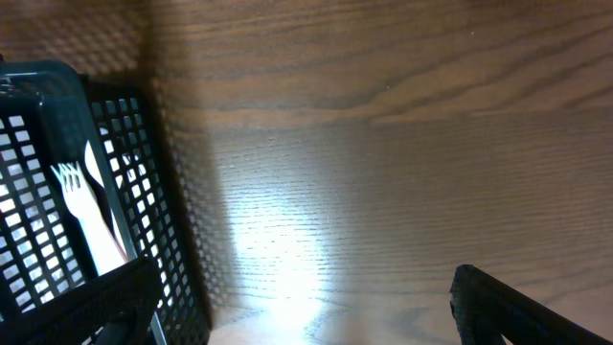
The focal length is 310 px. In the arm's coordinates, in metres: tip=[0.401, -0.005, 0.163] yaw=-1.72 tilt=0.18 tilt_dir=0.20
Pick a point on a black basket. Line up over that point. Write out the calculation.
Black basket: at (60, 108)
Where the gripper would land: (317, 159)
Offset right in the image ≈ -0.220 m
Offset up in the image ≈ 0.040 m
Image right, in the arm's axes = (cos(yaw), sin(yaw)) = (cos(-1.72), sin(-1.72)) = (-0.149, -0.989)
Image up, in the arm's axes = (-sin(yaw), cos(yaw)) = (0.989, -0.149)
Move = offset right × image right + offset up × image up = -0.220 × (-0.149, -0.989) + 0.040 × (0.989, -0.149) = (0.072, 0.212) m
New position = tip + move = (0.401, -0.005) + (0.072, 0.212) = (0.473, 0.207) m
Length of the move = √(0.072² + 0.212²) = 0.224 m
Lined up already (within 0.02 m)? 0.224 ≥ 0.02, so no
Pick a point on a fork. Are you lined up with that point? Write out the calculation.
Fork: at (79, 197)
Where the gripper would land: (317, 159)
Offset right in the image ≈ -0.209 m
Offset up in the image ≈ -0.036 m
Image right, in the arm's axes = (cos(yaw), sin(yaw)) = (cos(-1.72), sin(-1.72)) = (-0.149, -0.989)
Image up, in the arm's axes = (-sin(yaw), cos(yaw)) = (0.989, -0.149)
Move = offset right × image right + offset up × image up = -0.209 × (-0.149, -0.989) + (-0.036) × (0.989, -0.149) = (-0.004, 0.212) m
New position = tip + move = (0.401, -0.005) + (-0.004, 0.212) = (0.397, 0.207) m
Length of the move = √((-0.004)² + 0.212²) = 0.212 m
Lined up (within 0.02 m)? 0.212 ≥ 0.02, so no
